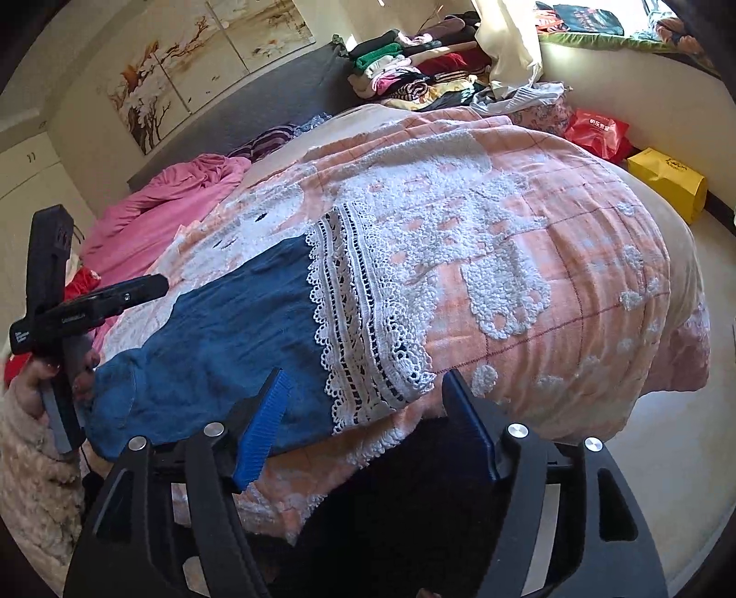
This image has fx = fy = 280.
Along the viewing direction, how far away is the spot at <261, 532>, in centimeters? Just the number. 20.4
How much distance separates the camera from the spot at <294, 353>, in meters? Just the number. 0.199
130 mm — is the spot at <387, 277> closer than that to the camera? No
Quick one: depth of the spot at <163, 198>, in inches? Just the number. 31.9
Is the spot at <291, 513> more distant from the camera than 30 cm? No
